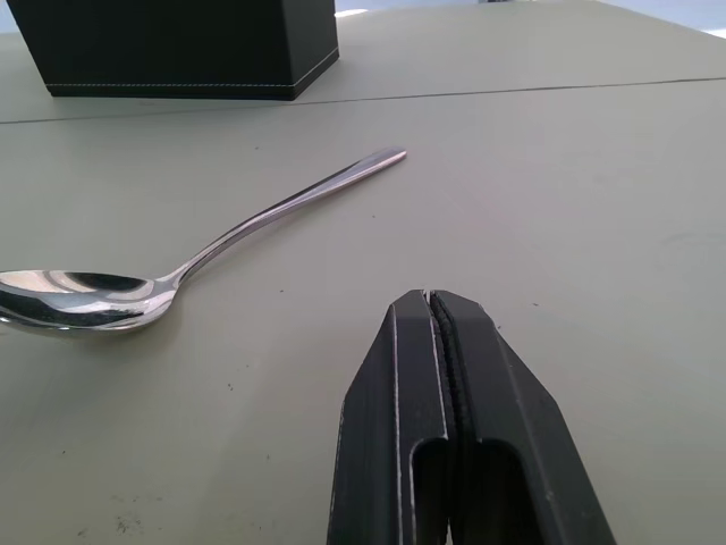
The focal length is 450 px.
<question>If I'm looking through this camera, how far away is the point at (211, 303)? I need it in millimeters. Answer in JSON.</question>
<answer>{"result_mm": 132}</answer>
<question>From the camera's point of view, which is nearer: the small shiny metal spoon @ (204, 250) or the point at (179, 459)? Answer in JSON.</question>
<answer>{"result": "point at (179, 459)"}</answer>
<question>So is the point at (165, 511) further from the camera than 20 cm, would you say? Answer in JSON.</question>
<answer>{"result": false}</answer>
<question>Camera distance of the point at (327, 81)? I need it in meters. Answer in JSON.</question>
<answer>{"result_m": 0.320}</answer>
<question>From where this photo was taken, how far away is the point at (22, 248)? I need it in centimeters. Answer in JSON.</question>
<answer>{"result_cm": 15.8}</answer>
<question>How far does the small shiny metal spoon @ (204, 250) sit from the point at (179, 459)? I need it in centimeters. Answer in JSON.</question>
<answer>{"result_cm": 7.0}</answer>
